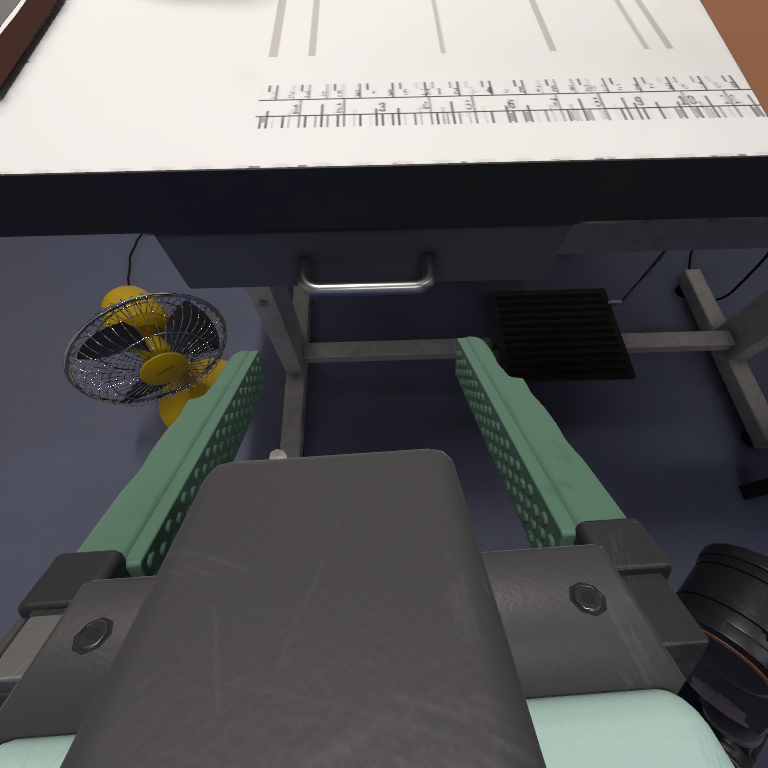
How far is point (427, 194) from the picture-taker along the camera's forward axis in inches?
8.95

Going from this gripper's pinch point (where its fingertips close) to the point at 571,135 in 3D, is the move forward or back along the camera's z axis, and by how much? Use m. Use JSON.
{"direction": "forward", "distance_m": 0.054}

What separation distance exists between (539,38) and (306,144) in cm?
18.6

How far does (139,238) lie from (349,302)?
68.8 cm

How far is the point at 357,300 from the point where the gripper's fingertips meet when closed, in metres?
0.966

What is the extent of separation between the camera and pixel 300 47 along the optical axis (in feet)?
0.869

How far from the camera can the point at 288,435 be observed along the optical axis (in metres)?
0.869

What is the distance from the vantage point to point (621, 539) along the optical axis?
7.3 cm

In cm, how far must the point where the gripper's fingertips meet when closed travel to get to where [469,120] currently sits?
16.5

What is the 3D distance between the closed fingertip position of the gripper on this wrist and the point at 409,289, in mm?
124

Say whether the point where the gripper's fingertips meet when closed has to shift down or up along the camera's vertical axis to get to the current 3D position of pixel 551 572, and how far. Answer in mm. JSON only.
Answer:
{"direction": "down", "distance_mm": 37}

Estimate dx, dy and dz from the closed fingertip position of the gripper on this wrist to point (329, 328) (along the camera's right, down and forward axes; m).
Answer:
(-0.135, -0.139, 0.897)

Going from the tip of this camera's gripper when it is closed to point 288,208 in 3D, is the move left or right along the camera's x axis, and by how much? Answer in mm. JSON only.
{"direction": "left", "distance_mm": 45}

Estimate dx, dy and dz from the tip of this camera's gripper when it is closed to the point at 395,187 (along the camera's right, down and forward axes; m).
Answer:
(0.017, -0.100, 0.055)

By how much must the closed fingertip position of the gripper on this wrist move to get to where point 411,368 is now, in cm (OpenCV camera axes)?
(8.0, -3.0, 84.2)

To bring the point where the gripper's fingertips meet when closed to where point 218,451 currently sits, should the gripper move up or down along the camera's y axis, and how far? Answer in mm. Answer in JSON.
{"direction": "down", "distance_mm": 29}

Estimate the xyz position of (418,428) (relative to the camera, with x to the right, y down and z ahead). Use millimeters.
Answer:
(81, 105, 939)

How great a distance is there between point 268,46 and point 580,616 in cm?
34.8

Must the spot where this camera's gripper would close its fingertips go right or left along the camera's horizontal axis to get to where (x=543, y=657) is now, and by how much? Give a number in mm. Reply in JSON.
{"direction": "right", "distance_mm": 30}

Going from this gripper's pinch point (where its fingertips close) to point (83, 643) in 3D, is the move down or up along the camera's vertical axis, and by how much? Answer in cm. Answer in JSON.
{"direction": "down", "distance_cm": 4.3}
